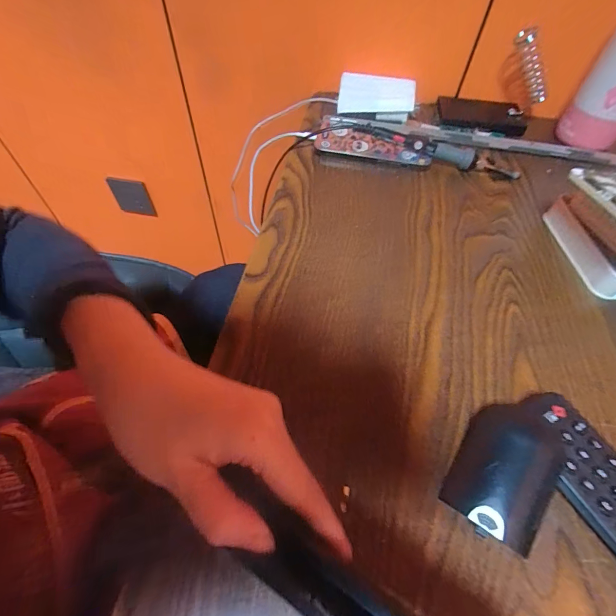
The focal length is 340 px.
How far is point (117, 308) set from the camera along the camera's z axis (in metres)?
0.200

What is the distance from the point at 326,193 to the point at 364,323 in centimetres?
16.1

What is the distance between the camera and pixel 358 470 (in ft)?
0.722

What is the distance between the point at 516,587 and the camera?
0.188 meters

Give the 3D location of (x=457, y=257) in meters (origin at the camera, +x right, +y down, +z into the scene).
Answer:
(0.142, -0.048, 0.322)

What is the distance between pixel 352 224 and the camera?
33.5 cm

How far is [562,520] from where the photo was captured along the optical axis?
8.06 inches

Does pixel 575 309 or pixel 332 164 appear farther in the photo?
pixel 332 164

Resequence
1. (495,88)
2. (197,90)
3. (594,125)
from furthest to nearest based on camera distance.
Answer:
1. (197,90)
2. (495,88)
3. (594,125)

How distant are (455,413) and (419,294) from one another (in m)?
0.104

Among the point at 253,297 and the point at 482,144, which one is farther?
the point at 482,144

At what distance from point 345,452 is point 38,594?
0.861 ft

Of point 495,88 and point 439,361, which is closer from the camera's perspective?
point 439,361

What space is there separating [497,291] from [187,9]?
1.363ft

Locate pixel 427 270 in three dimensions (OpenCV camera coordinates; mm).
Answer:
(110, -34, 311)

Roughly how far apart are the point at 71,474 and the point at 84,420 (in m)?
0.053

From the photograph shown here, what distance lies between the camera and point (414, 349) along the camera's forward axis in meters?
0.268

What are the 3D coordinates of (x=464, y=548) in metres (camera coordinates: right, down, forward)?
(0.091, 0.140, 0.197)

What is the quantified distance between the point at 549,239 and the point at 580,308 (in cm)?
8.4

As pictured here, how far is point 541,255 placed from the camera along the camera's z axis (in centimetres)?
32.6

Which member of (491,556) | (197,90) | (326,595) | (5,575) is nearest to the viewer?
(326,595)

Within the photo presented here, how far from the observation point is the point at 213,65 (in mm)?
445

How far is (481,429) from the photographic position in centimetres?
22.6
